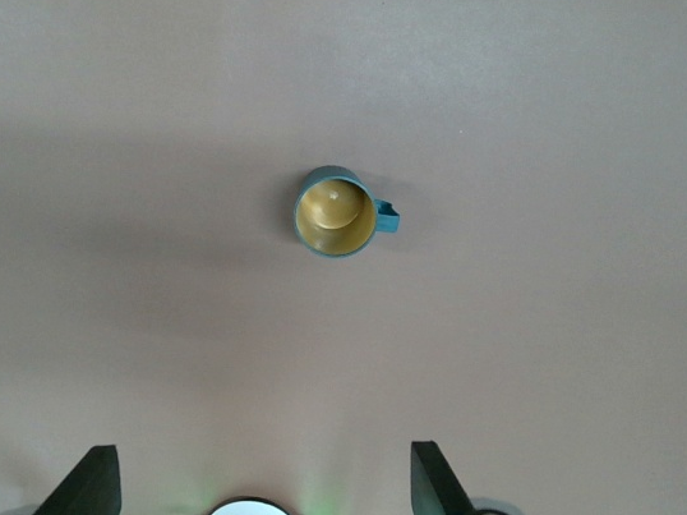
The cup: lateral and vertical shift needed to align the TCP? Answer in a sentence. 6.1 cm to the right and 7.4 cm up should do it.
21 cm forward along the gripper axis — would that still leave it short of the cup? Yep
